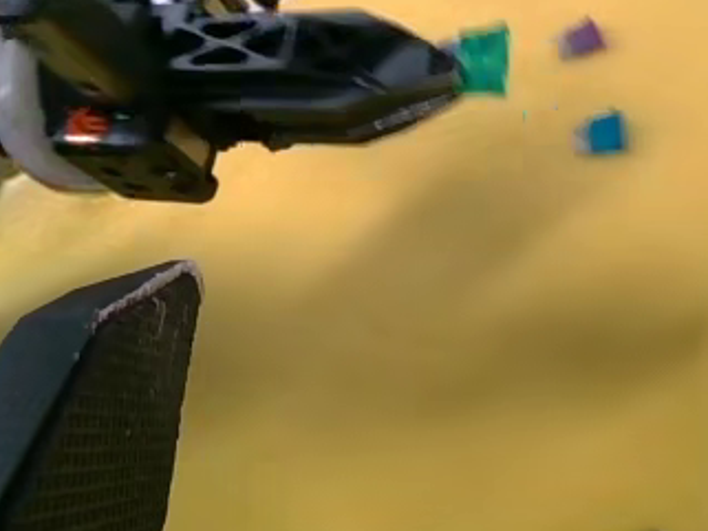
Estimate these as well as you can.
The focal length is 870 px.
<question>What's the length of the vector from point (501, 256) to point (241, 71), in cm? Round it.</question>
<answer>Looks like 11 cm.</answer>
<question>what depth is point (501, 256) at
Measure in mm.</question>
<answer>Roughly 281 mm.</answer>
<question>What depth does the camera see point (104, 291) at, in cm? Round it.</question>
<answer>8 cm or so.</answer>
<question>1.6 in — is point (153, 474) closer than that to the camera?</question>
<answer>nope</answer>
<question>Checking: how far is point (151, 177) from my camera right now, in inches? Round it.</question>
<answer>I'd estimate 9 in.</answer>
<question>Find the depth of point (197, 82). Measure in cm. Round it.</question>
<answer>Somewhere near 22 cm.</answer>
